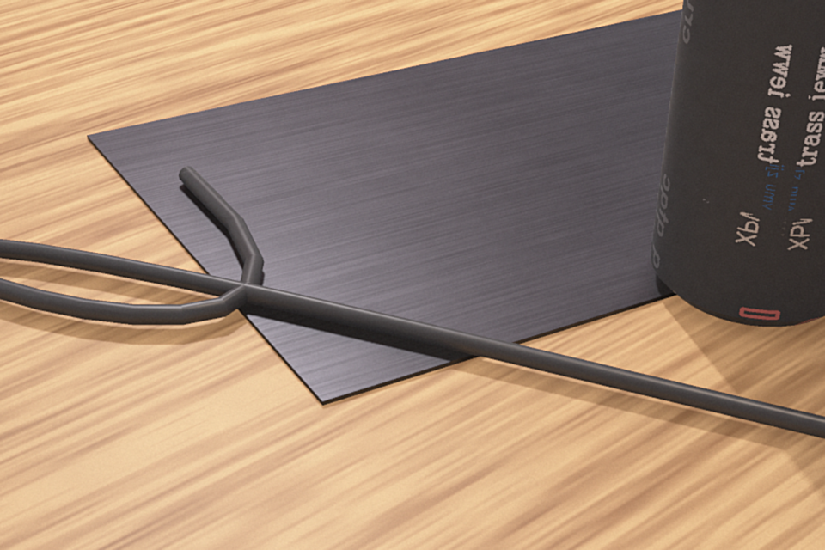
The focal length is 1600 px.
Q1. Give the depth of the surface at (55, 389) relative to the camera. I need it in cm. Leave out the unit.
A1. 50.3

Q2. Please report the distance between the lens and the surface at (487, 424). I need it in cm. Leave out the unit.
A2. 49.5

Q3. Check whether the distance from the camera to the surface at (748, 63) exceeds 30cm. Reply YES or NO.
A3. YES.

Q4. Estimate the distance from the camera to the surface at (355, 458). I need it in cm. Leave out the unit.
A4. 47.9

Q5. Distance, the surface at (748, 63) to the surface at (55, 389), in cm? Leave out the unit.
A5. 23.8

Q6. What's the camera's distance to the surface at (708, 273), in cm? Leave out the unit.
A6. 53.5

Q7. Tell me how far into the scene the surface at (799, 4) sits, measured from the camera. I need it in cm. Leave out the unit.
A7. 47.8

